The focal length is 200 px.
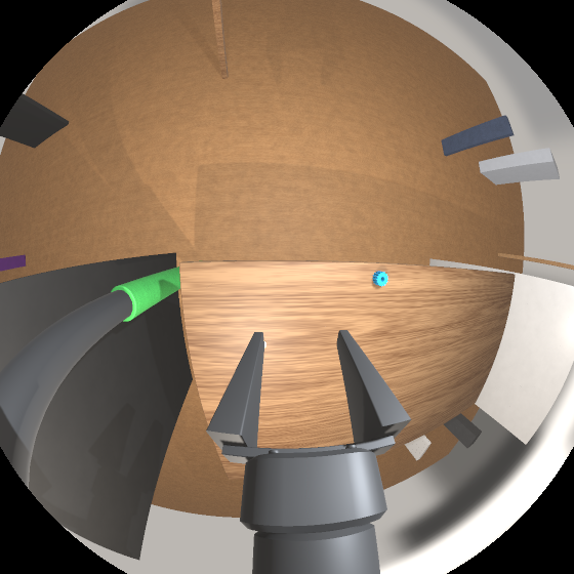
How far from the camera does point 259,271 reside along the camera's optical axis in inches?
17.08

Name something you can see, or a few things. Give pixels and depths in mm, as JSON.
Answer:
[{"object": "gear", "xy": [379, 278], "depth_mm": 458}]

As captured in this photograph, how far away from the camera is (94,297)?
41.5 centimetres

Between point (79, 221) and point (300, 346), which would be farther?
point (79, 221)

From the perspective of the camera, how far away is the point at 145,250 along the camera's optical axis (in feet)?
3.54

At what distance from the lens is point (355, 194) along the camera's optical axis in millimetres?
1219

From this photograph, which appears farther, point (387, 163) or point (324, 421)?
point (387, 163)

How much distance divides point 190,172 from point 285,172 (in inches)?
23.65

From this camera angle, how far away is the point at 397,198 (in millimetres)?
1269

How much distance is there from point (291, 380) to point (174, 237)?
3.534ft

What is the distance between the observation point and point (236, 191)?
1109 millimetres

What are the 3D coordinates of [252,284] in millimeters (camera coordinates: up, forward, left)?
(6, 437, 74)

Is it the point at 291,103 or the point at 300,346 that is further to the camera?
the point at 291,103

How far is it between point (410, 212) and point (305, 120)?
40.41 inches

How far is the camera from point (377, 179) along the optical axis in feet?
4.00

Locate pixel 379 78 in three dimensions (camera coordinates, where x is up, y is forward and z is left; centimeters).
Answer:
(192.0, 102.4, -85.4)

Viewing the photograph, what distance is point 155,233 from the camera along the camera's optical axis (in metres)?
1.07

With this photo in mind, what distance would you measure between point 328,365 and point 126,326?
0.71 m
